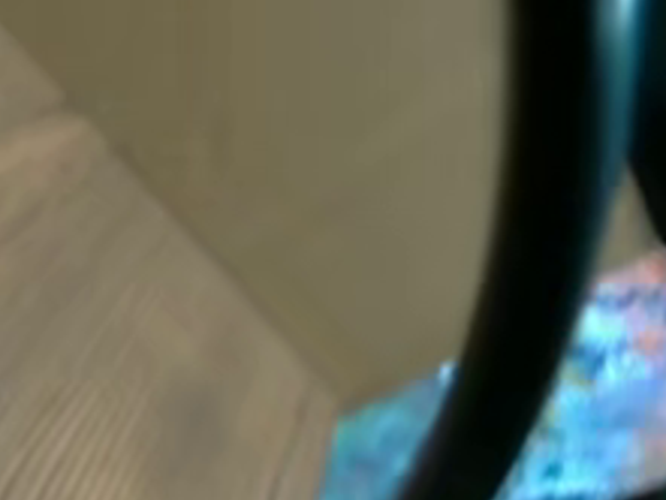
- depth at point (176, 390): 80.2 cm
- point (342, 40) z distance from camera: 85.8 cm
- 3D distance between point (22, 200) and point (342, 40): 30.0 cm
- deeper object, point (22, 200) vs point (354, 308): point (354, 308)
